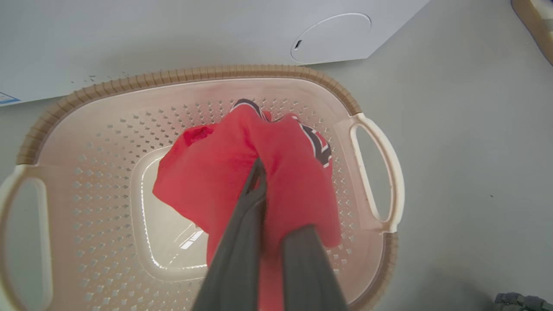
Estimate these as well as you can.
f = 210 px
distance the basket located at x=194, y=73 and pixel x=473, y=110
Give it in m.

0.562 metres

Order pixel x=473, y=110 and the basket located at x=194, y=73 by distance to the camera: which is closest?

the basket located at x=194, y=73

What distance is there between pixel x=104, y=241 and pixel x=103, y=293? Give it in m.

0.048 metres

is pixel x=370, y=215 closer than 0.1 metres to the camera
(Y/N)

N

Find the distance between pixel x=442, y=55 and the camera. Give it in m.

0.458 metres

